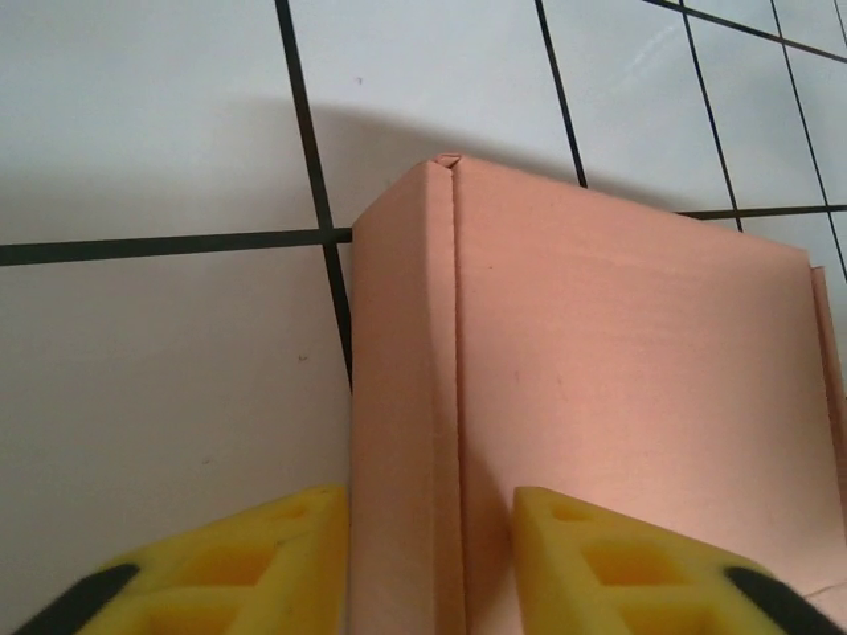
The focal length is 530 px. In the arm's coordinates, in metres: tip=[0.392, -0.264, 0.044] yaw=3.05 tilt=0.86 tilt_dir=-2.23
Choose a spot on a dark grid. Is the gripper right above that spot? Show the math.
Dark grid: at (327, 237)
Spot straight below the gripper: (428, 510)
Error right in the image ≈ -0.009 m
Error up in the image ≈ 0.062 m
Image right, in the arm's axes = (cos(yaw), sin(yaw)) = (cos(3.05), sin(3.05)) = (-0.996, 0.091)
Image up, in the arm's axes = (-sin(yaw), cos(yaw)) = (-0.091, -0.996)
Move = error right × image right + error up × image up = -0.009 × (-0.996, 0.091) + 0.062 × (-0.091, -0.996) = (0.003, -0.063) m
Target = tip + move = (0.392, -0.264) + (0.003, -0.063) = (0.395, -0.327) m
Length of the move = √(0.003² + (-0.063)²) = 0.063 m
Lined up (within 0.02 m)? 0.063 ≥ 0.02, so no
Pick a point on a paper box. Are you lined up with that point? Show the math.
Paper box: at (630, 357)
Spot straight below the gripper: (428, 510)
Error right in the image ≈ 0.047 m
Error up in the image ≈ 0.030 m
Image right, in the arm's axes = (cos(yaw), sin(yaw)) = (cos(3.05), sin(3.05)) = (-0.996, 0.091)
Image up, in the arm's axes = (-sin(yaw), cos(yaw)) = (-0.091, -0.996)
Move = error right × image right + error up × image up = 0.047 × (-0.996, 0.091) + 0.030 × (-0.091, -0.996) = (-0.050, -0.026) m
Target = tip + move = (0.392, -0.264) + (-0.050, -0.026) = (0.342, -0.290) m
Length of the move = √((-0.050)² + (-0.026)²) = 0.056 m
Lined up (within 0.02 m)? 0.056 ≥ 0.02, so no
